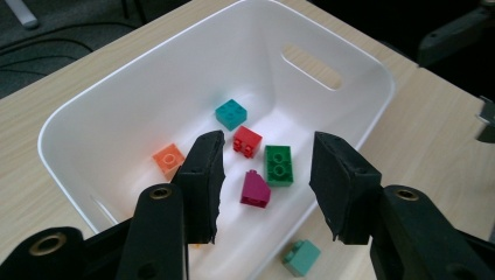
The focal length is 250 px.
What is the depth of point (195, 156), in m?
0.080
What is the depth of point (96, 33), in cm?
130.8
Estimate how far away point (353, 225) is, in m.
0.075
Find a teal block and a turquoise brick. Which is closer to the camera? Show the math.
Teal block: pixel (299, 259), depth ≈ 25.4 cm
Turquoise brick: pixel (231, 113), depth ≈ 33.8 cm
Comparison: 25.4 < 33.8
Answer: teal block
